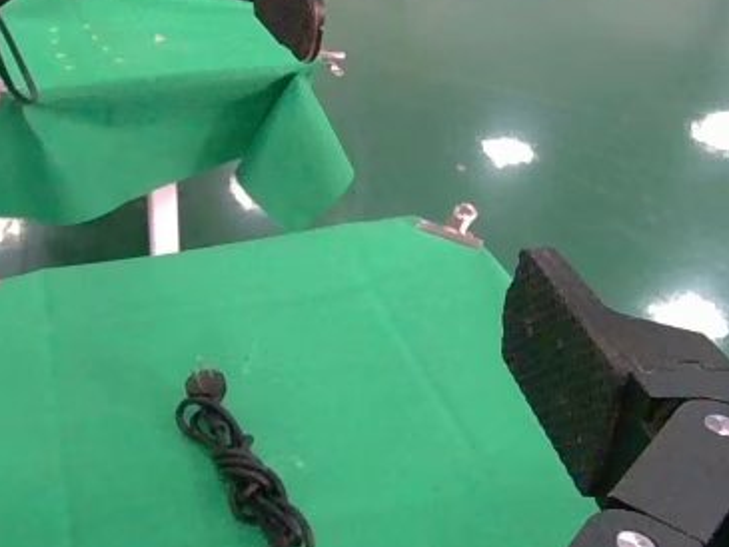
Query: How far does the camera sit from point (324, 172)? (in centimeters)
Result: 137.9 cm
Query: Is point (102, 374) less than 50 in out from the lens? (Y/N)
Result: Y
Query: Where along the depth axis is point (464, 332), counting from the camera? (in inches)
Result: 31.6 in
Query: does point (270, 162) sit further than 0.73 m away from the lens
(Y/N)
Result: Y
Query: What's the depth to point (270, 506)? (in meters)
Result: 0.587 m
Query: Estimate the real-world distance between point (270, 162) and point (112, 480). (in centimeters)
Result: 85.8 cm
